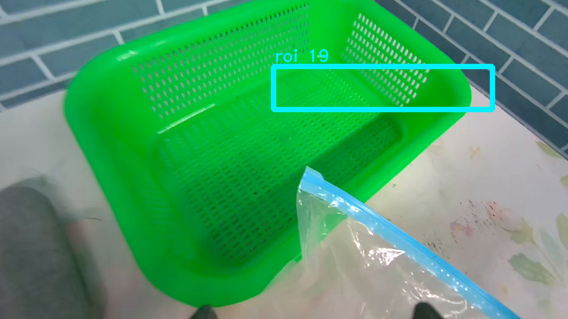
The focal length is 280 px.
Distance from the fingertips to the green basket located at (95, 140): 9.0 inches.
